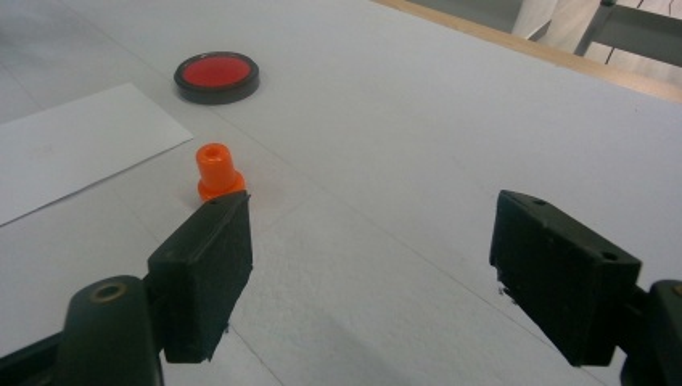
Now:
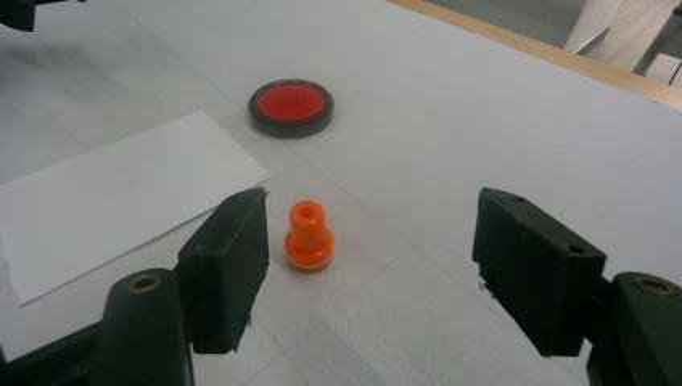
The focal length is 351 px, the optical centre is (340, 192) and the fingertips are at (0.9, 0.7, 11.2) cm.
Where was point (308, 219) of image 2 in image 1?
[212, 157]
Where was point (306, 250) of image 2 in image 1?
[217, 191]
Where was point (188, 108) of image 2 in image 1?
[115, 80]
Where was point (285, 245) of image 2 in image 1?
[198, 189]
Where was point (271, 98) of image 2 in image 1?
[196, 69]
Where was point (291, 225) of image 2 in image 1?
[199, 168]
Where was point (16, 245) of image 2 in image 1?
out of view
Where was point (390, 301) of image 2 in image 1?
[298, 234]
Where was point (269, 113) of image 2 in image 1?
[194, 81]
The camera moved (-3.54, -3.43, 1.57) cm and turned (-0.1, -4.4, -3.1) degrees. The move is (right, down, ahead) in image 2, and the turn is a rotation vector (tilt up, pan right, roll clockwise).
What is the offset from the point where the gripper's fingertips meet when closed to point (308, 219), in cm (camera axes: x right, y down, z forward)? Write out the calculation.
Same point in image 1: (212, 157)
Lens distortion: small
With the camera's turn undone = (212, 157) rotated by (0.1, 4.4, 3.1) degrees = (244, 151)
Parallax in y = 151 - 219 = -68 px
Pixels from centre = 151 - 192 = -41 px
Depth = (focal length × move down - pixels from centre × move ahead) / parallax = (351 × (-3.43) - (-41) × 1.57) / (-68) = (-1203.93 - (-64.37)) / (-68) = -1139.56 / (-68) = 16.8 cm
Right of the camera = (x - centre x) × depth / focal length = (308 - 340) × 16.8 / 351 = -1.5 cm
Down from the camera = (y - centre y) × depth / focal length = (219 - 192) × 16.8 / 351 = 1.3 cm
Offset = (right, down, depth) - fingertips = (-1.5, 1.3, 16.8) - (0.9, 0.7, 11.2) = (-2.4, 0.6, 5.6) cm
Would the fingertips close on that exact spot? no
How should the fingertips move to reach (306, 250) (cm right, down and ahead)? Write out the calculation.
Same point in image 1: (217, 191)
Lens distortion: small
With the camera's turn undone = (217, 191) rotated by (0.1, 4.4, 3.1) degrees = (247, 185)
Parallax in y = 185 - 250 = -65 px
Pixels from centre = 185 - 192 = -7 px
Depth = (focal length × move down - pixels from centre × move ahead) / parallax = (351 × (-3.43) - (-7) × 1.57) / (-65) = (-1203.93 - (-10.99)) / (-65) = -1192.94 / (-65) = 18.4 cm
Right of the camera = (x - centre x) × depth / focal length = (306 - 340) × 18.4 / 351 = -1.8 cm
Down from the camera = (y - centre y) × depth / focal length = (250 - 192) × 18.4 / 351 = 3.0 cm
Offset = (right, down, depth) - fingertips = (-1.8, 3.0, 18.4) - (0.9, 0.7, 11.2) = (-2.7, 2.3, 7.2) cm
Would the fingertips close on that exact spot? no
